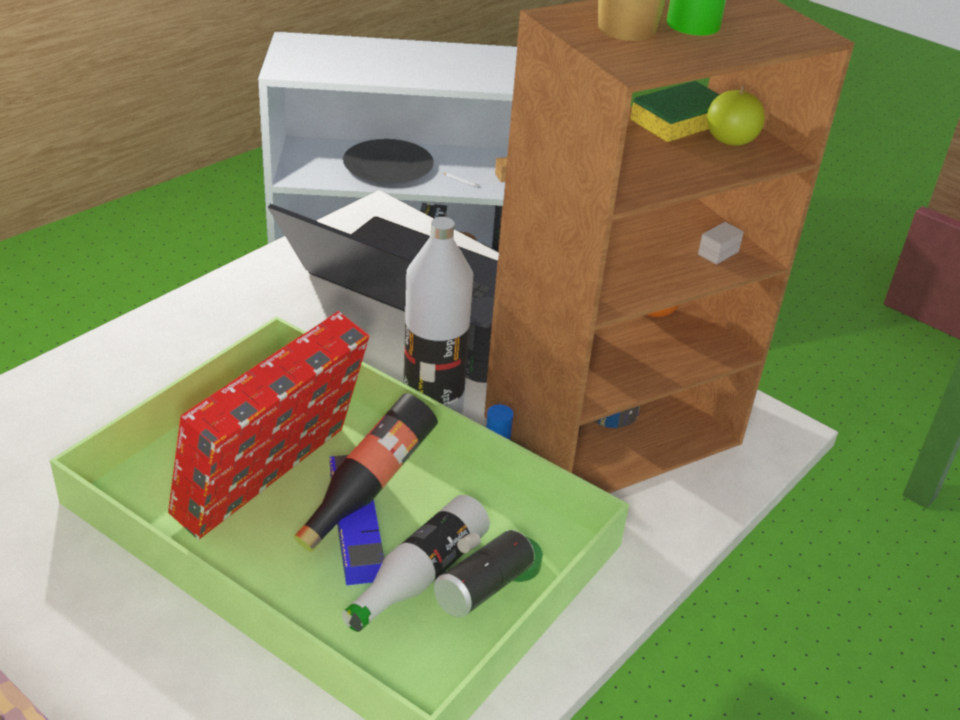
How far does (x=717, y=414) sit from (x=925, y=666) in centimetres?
123.4

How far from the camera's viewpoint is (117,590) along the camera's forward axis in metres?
1.37

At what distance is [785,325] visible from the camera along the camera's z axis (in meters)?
3.52

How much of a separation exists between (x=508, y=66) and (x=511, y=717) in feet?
6.20

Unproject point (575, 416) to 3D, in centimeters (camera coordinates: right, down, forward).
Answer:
(11.8, 7.0, 142.1)

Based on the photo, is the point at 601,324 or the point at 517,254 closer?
the point at 601,324

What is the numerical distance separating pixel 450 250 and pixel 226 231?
94.14 inches

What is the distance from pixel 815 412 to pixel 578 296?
2050 mm

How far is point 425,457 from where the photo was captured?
5.189 ft

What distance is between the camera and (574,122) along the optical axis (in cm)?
125.0

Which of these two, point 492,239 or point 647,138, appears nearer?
point 647,138

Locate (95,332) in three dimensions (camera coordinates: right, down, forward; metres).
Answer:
(-0.584, -0.042, 1.754)

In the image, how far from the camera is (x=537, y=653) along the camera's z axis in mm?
1340

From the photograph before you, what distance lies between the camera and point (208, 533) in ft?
4.75

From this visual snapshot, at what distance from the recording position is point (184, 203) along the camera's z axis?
3.85m

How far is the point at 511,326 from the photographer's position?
1510mm

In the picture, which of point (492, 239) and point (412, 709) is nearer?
point (412, 709)

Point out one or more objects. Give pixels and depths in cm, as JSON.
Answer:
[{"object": "block", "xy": [720, 242], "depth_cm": 143.9}]
